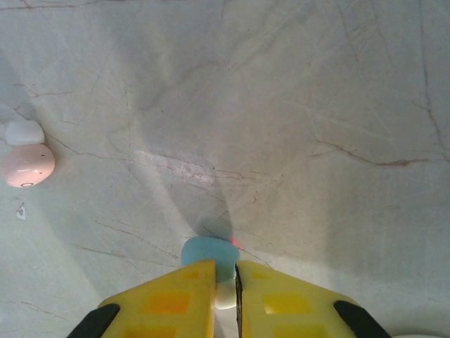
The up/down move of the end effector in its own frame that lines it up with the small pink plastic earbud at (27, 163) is 2.9 cm up.
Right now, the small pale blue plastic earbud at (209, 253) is 1.2 cm from the gripper tips.
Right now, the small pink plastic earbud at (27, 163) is 8.4 cm from the gripper tips.
